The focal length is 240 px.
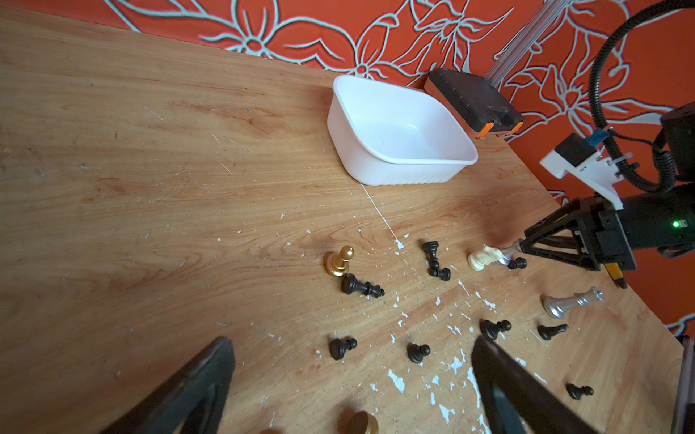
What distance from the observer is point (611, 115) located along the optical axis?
575mm

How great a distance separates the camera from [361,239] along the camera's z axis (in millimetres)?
294

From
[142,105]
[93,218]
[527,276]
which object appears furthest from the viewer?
[527,276]

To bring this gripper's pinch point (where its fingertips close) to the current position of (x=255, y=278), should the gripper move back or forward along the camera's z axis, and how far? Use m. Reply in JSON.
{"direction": "forward", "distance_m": 0.126}

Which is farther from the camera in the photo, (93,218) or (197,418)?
(93,218)

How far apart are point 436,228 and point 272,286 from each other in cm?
24.7

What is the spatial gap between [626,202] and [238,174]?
445 mm

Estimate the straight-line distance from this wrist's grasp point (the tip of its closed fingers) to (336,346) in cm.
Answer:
12.7

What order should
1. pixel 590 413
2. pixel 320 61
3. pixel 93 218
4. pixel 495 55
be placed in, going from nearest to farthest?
pixel 93 218, pixel 590 413, pixel 320 61, pixel 495 55

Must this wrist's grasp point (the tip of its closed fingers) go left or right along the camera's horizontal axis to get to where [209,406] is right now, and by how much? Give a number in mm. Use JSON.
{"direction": "left", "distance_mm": 48}

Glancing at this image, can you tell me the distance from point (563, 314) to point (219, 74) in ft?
1.951

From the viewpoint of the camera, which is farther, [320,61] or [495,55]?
[495,55]

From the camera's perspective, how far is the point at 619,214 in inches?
10.90

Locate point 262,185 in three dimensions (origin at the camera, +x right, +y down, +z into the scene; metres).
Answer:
(-0.101, -0.026, 0.277)

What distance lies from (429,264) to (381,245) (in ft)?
0.235

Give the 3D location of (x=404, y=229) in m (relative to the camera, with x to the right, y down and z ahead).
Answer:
(0.073, 0.025, 0.334)

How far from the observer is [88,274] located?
0.175m

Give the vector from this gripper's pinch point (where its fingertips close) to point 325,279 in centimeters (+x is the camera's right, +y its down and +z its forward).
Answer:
(-2.7, 1.6, 15.3)

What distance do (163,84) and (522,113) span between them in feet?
2.811

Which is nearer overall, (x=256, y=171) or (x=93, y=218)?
(x=93, y=218)

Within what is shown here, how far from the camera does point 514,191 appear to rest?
1.759ft

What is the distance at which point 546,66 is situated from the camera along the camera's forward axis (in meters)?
0.663

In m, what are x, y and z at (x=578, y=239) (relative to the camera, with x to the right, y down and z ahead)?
(0.295, 0.037, 0.316)

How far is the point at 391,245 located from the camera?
0.309 m

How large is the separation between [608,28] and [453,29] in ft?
1.165

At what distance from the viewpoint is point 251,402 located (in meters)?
0.174

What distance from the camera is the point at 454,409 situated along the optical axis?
23.1 centimetres
